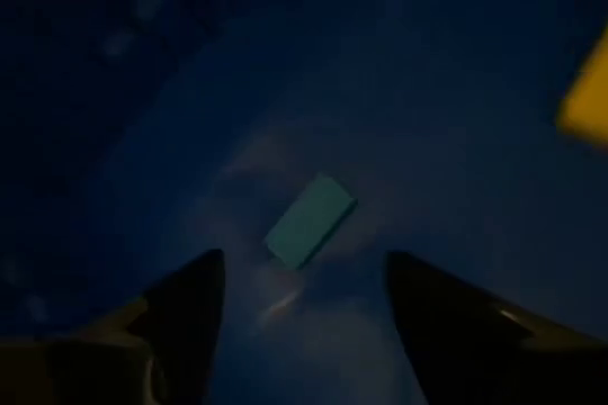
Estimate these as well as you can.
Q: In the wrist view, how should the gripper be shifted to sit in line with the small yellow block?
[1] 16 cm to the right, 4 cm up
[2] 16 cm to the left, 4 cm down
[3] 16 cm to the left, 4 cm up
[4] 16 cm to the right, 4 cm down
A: [1]
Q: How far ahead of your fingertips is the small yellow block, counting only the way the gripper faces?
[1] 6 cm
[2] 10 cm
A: [2]
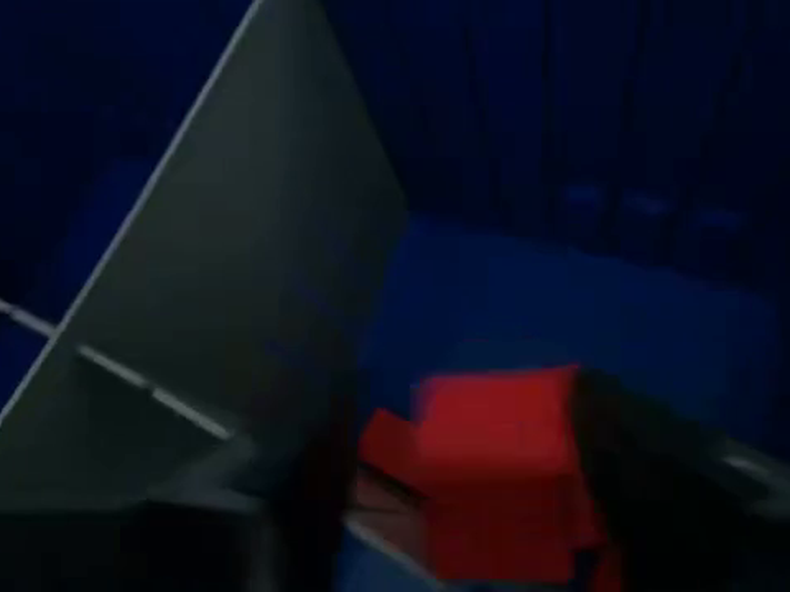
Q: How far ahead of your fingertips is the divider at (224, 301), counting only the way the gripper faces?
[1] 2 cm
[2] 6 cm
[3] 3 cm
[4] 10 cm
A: [4]
